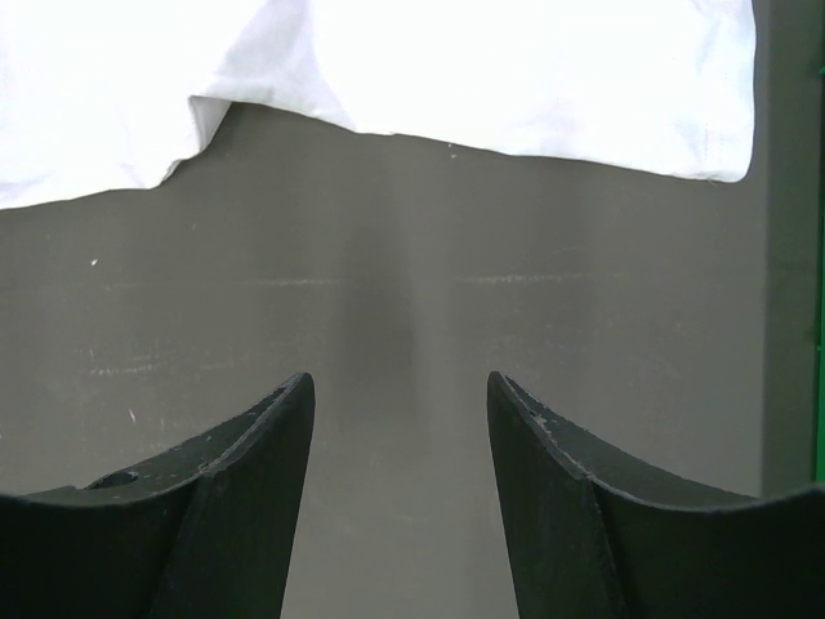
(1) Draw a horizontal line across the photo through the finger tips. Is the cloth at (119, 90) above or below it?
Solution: Above
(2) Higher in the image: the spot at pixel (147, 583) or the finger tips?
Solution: The finger tips
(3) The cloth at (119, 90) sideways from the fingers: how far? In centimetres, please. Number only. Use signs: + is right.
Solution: -12.4
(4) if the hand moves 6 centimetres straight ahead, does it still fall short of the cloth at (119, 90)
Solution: Yes
